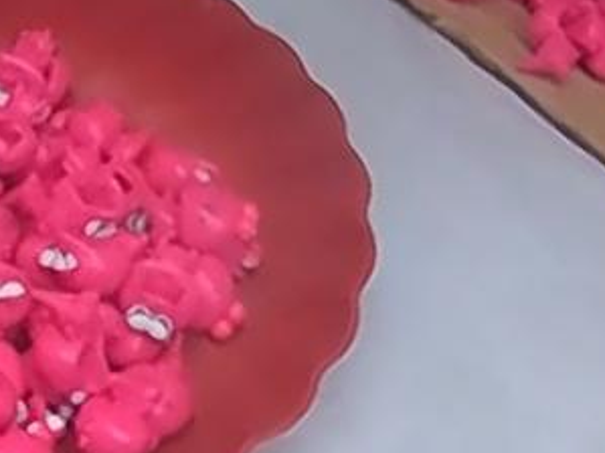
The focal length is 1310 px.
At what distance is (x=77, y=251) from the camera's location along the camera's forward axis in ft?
1.343

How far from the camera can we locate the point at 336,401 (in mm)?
434

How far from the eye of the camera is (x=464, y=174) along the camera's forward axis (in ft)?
1.648

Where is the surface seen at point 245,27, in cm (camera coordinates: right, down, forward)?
(-2.1, -7.4, 48.4)

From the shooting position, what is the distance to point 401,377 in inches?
17.34

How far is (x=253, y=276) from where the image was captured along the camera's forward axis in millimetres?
464

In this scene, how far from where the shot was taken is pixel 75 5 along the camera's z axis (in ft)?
1.642

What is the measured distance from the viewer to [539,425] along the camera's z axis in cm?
44.1

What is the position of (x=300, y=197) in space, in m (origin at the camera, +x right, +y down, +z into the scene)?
(-0.001, -0.010, 0.461)

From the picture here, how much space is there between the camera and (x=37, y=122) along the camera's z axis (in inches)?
17.84

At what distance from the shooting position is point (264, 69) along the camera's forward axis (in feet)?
1.571

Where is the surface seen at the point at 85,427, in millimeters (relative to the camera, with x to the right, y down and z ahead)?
(-64, 60, 390)
